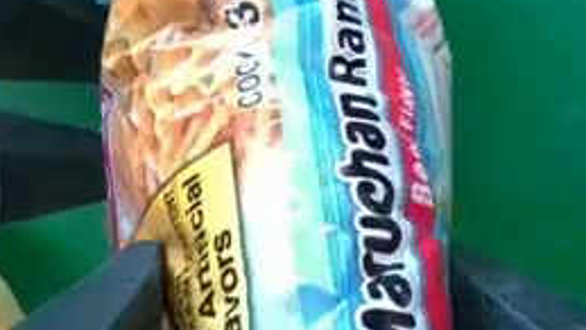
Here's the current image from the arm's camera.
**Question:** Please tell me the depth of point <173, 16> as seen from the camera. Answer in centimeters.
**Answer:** Approximately 10.5 centimeters.

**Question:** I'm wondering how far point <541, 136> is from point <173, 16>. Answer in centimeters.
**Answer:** Approximately 7.8 centimeters.

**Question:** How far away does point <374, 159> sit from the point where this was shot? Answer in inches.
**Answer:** Approximately 3.6 inches.

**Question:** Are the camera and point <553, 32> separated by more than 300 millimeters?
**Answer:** No.

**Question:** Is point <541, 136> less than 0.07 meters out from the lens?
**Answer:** No.

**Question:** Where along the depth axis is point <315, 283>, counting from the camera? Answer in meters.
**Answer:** Approximately 0.085 meters.

